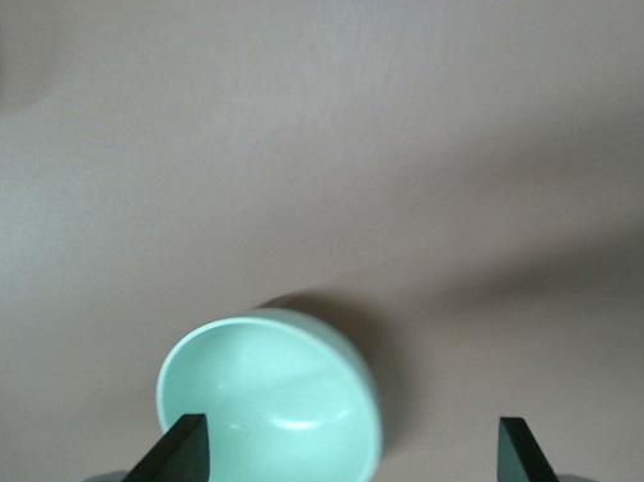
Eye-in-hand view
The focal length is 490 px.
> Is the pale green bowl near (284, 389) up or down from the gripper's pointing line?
down
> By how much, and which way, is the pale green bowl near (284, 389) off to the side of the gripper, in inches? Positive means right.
-2
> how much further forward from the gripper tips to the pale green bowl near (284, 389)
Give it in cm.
14
